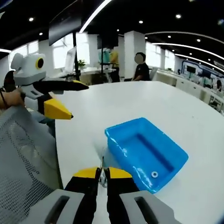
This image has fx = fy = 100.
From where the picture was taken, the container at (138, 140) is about 0.255 m away.
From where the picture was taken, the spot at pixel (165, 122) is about 0.343 m away.
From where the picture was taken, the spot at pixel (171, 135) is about 0.276 m away.
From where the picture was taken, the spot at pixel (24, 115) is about 0.171 m away.
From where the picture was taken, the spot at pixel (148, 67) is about 1.871 m away.
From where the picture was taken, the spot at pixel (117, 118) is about 0.357 m away.
